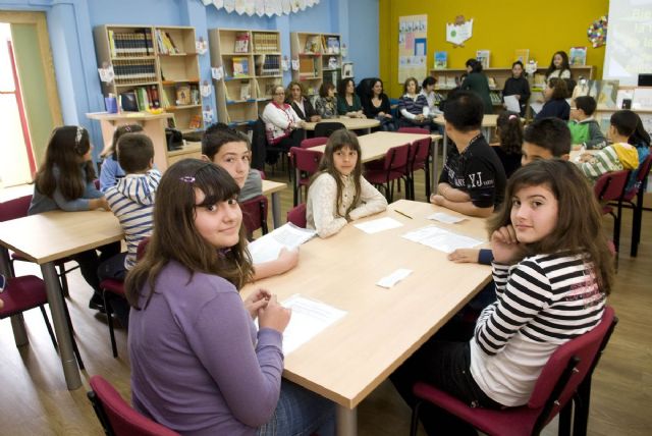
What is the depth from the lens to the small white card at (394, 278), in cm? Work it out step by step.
Opposite edges: (379, 287), (410, 269)
Real size across the line of sight ≈ 12.9 cm
Size in pixels = √((410 - 379)² + (287 - 269)²) = 36 px
Focal length ≈ 500 px
Depth = focal length × real size / size in pixels = 500 × 12.9 / 36 = 179.2 cm
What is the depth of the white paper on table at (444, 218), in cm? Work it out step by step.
Opposite edges: (427, 217), (465, 218)
Real size across the line of sight ≈ 19.4 cm
Size in pixels = √((465 - 427)² + (218 - 217)²) = 38 px
Depth = focal length × real size / size in pixels = 500 × 19.4 / 38 = 255.3 cm
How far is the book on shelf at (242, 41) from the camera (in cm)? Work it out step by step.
Opposite edges: (241, 32), (241, 52)
Real size across the line of sight ≈ 29.7 cm
Size in pixels = 52 - 32 = 20 px
Depth = focal length × real size / size in pixels = 500 × 29.7 / 20 = 742.5 cm
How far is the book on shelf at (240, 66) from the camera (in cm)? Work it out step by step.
Opposite edges: (240, 56), (240, 77)
Real size across the line of sight ≈ 29.4 cm
Size in pixels = 77 - 56 = 21 px
Depth = focal length × real size / size in pixels = 500 × 29.4 / 21 = 700.0 cm
